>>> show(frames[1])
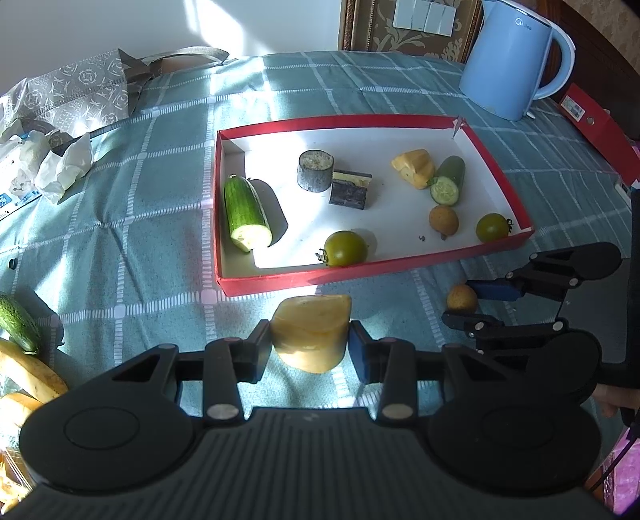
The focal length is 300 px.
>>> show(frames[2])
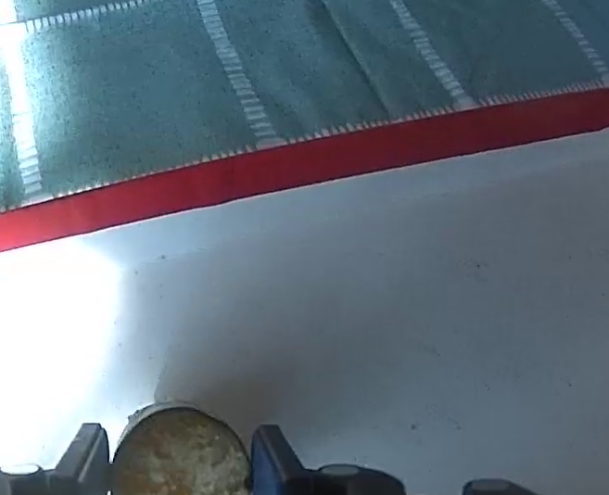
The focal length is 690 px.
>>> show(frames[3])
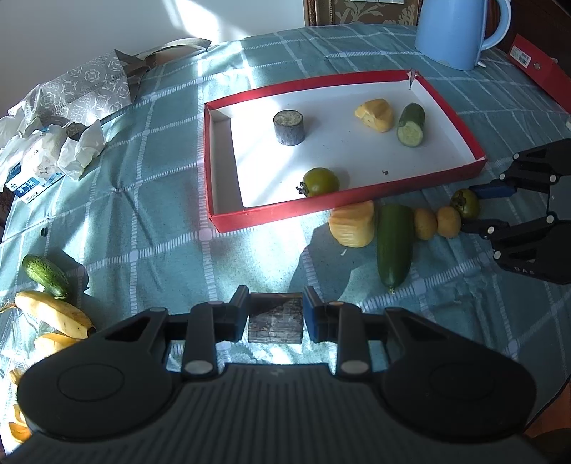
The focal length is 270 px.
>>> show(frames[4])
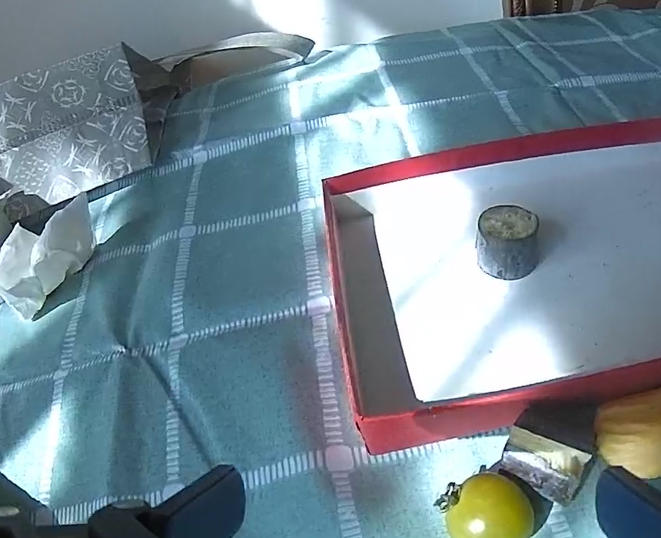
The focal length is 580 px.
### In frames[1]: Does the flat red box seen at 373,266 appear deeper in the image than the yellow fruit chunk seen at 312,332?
yes

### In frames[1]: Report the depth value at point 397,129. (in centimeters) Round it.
34

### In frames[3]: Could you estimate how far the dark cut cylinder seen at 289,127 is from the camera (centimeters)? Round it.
27

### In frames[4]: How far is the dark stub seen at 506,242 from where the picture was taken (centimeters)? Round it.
30

